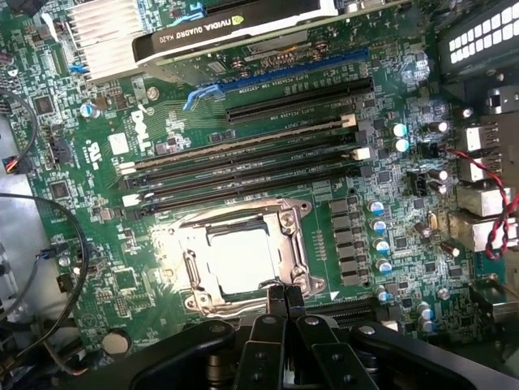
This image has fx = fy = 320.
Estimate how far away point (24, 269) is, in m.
0.259
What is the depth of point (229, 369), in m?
0.096
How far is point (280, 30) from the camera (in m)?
0.127
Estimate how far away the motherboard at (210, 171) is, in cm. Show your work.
True size ≈ 28.9 cm
Endpoints: (28, 177), (454, 165)
Size in pixels = √((454 − 28)² + (177 − 165)²) = 426 px
Distance from the camera = focal length × true size ÷ size in pixels = 320 × 28.9 ÷ 426 = 21.7 cm
